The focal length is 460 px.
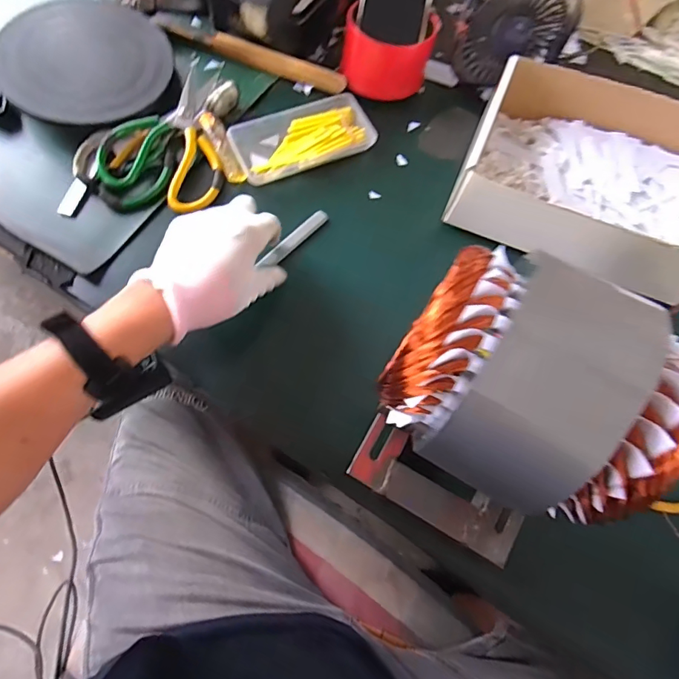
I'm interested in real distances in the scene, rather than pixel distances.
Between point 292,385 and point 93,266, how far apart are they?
0.786 ft

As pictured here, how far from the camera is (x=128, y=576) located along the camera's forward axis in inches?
17.77

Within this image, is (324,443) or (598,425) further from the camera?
(324,443)

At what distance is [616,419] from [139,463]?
469mm

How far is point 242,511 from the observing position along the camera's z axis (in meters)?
0.536

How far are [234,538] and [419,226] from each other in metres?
0.397

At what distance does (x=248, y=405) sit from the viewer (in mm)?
467

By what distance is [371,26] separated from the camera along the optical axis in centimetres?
52.8

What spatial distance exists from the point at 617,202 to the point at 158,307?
45.2 centimetres

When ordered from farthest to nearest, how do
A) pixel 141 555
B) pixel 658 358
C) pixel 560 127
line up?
pixel 560 127 > pixel 141 555 > pixel 658 358

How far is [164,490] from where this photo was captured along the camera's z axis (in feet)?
1.640

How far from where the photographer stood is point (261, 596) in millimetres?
485

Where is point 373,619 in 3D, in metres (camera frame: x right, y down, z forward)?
(0.037, 0.334, 0.565)

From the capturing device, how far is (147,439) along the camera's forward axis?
52.2 cm

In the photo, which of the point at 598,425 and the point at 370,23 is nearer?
the point at 598,425

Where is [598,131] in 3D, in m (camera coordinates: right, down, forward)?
(0.273, -0.224, 0.514)

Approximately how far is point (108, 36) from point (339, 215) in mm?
351

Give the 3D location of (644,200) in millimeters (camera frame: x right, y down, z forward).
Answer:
(302, -140, 487)

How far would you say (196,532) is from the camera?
19.12 inches

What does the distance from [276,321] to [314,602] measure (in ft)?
1.034

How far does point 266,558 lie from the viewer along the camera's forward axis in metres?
0.519

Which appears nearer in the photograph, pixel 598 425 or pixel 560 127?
pixel 598 425

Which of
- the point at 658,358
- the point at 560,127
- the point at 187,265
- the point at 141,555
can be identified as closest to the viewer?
the point at 658,358
